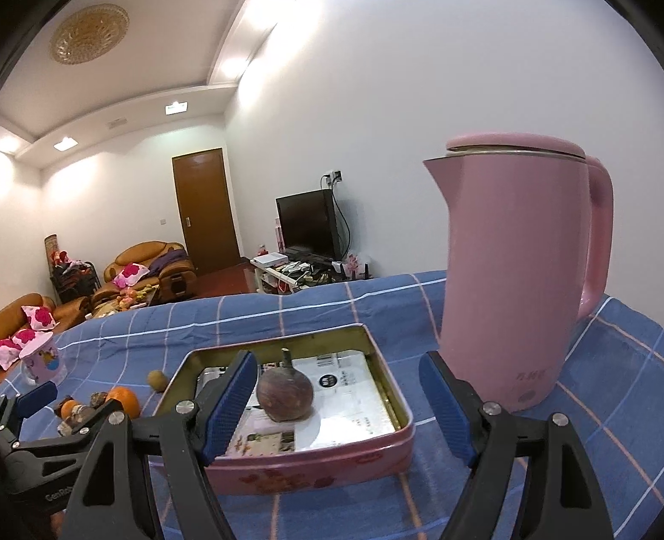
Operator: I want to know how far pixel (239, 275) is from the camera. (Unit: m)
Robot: Roughly 3.8 metres.
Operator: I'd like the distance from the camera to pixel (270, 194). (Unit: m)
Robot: Roughly 2.7 metres.
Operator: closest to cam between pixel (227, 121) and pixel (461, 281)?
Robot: Pixel (461, 281).
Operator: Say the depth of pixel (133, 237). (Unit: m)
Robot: Roughly 3.3 metres.
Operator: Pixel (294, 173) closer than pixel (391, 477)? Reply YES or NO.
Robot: NO.
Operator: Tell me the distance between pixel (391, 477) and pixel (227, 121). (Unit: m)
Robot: Roughly 4.8 metres.
